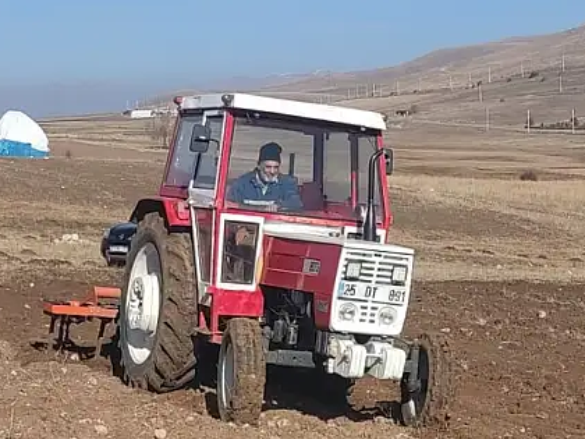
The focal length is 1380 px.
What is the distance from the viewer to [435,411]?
8.86 meters

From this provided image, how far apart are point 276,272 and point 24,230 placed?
51.1 feet

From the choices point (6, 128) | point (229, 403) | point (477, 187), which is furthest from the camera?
point (6, 128)

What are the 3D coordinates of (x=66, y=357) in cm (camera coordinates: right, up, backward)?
(-178, -109, -1106)

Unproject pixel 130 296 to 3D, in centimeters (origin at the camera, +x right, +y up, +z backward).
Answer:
(-119, -56, -1026)

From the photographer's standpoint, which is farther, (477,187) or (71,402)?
(477,187)

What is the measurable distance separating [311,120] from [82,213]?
18.6 metres

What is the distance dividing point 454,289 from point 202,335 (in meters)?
8.50

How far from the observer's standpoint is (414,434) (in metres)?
8.79

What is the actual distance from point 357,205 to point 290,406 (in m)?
1.50

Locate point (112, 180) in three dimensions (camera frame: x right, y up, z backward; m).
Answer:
(-4.99, 1.08, -38.88)

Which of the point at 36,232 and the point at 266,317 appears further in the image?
the point at 36,232

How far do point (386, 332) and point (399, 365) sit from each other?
302mm

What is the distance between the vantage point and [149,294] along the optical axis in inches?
394

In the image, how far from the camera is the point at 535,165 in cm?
7198

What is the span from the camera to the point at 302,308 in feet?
30.0

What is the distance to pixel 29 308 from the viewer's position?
13948 mm

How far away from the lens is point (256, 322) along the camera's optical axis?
8770 millimetres

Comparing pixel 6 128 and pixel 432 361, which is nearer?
pixel 432 361

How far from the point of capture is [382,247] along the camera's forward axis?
8.36 meters

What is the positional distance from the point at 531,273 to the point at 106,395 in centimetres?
1279

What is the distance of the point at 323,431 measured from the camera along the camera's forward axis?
858 centimetres

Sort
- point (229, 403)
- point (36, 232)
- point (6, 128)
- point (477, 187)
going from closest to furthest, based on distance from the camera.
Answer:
point (229, 403), point (36, 232), point (477, 187), point (6, 128)
